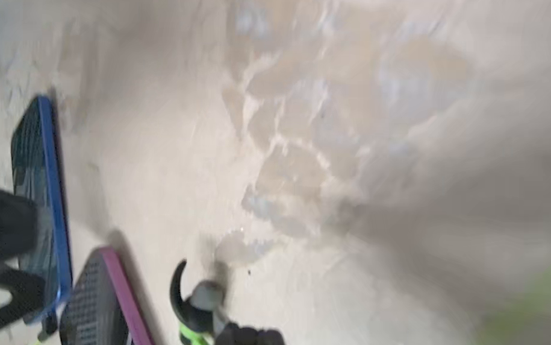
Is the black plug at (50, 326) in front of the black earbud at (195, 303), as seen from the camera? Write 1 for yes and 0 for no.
0
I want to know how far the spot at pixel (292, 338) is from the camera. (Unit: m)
approx. 0.146 m
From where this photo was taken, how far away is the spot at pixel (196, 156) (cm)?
approx. 18.6 cm
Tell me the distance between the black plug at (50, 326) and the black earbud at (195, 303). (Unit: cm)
approx. 15.7 cm
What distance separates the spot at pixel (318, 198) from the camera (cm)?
approx. 14.2 cm
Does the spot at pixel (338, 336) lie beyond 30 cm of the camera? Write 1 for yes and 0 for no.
0
